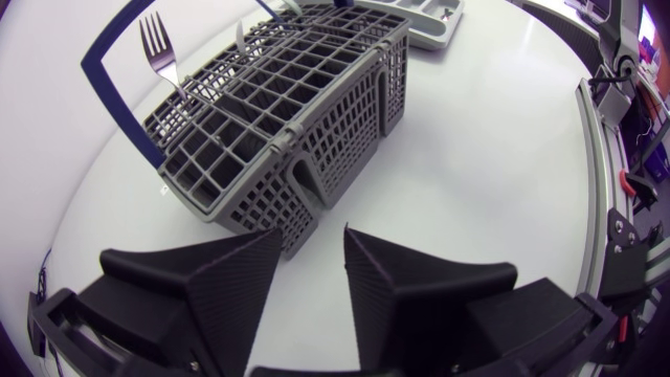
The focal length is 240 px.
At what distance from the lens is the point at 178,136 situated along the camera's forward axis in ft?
0.448

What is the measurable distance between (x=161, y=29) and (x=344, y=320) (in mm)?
288

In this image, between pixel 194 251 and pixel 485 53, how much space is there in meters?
0.463

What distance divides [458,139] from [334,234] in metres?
0.169

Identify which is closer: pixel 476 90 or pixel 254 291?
pixel 254 291

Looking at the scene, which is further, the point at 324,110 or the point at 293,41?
the point at 293,41

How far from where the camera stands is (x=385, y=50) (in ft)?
0.489

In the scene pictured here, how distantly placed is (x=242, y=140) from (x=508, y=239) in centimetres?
23.6

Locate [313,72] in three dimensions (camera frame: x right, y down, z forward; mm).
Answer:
(-7, -63, 142)

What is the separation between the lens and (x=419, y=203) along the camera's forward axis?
8.15 inches

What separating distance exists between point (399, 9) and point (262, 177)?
412 millimetres

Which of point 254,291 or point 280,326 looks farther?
point 280,326

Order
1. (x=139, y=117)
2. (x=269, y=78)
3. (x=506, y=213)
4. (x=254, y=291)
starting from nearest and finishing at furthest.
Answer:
(x=254, y=291) < (x=269, y=78) < (x=506, y=213) < (x=139, y=117)

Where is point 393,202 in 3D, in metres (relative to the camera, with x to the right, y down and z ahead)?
(0.063, 0.029, 0.213)

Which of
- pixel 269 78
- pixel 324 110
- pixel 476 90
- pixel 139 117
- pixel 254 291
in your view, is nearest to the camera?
pixel 254 291

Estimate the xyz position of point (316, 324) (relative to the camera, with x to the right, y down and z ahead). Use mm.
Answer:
(-7, 128, 168)

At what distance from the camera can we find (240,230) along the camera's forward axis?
125 mm

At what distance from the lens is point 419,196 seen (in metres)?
0.211

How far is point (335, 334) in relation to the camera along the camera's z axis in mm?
161

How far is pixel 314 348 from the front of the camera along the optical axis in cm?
15.7

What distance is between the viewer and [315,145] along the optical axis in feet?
0.480

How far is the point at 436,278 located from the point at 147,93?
27.96 inches

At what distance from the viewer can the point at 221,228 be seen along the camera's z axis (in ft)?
0.763
